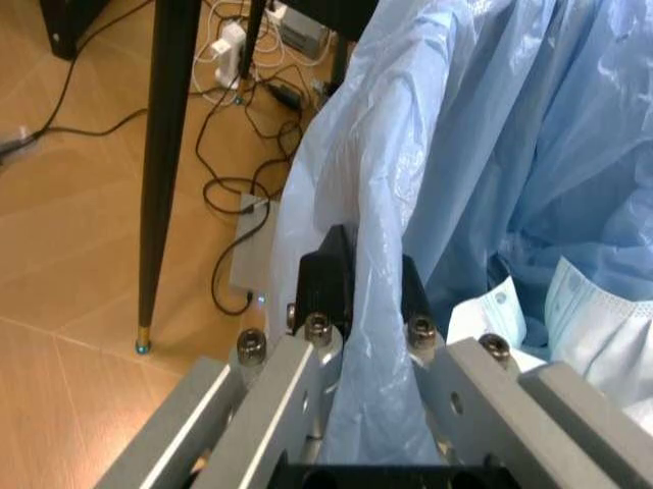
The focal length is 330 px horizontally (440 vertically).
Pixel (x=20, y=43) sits 105.5 centimeters from the camera.
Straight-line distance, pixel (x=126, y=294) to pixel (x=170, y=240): 15.9 centimeters.
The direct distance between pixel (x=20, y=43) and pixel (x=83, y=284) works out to 72.1 centimeters.
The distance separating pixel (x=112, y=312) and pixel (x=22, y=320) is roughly 17.1 centimeters.
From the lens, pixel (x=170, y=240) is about 93.1 centimeters away.
